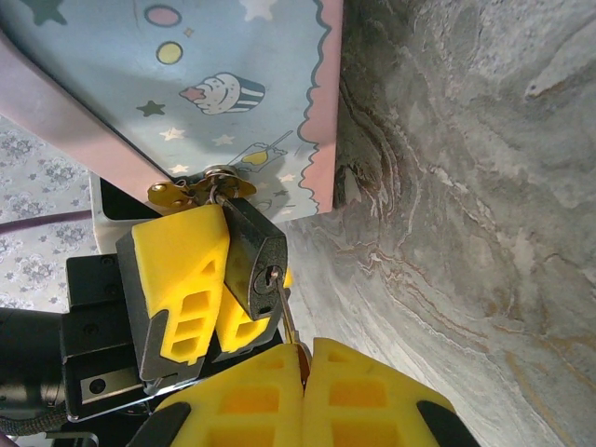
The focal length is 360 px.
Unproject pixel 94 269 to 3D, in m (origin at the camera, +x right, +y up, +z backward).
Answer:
(-0.095, -0.021, -0.167)

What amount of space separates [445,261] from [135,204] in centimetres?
15.6

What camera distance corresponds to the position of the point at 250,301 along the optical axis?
119mm

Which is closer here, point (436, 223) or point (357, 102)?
point (436, 223)

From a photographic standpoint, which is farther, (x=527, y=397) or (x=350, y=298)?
(x=350, y=298)

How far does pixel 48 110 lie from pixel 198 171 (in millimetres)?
50

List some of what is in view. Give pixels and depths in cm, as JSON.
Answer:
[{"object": "keyhole", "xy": [272, 275], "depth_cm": 11.8}, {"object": "cartoon tin", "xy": [186, 75], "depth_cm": 9.0}]

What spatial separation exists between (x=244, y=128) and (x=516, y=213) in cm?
7.8

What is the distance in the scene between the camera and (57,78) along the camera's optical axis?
81 mm

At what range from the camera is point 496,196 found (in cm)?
8.3

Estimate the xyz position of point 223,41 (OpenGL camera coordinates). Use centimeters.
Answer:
(-1.8, 4.2, -8.3)

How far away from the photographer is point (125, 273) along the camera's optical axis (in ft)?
0.462

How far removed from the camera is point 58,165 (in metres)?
0.675

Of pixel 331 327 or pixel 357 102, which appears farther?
pixel 331 327

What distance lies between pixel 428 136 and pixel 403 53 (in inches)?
1.11

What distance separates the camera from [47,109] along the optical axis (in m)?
0.087

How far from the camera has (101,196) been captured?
0.621 feet

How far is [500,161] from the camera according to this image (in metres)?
0.080
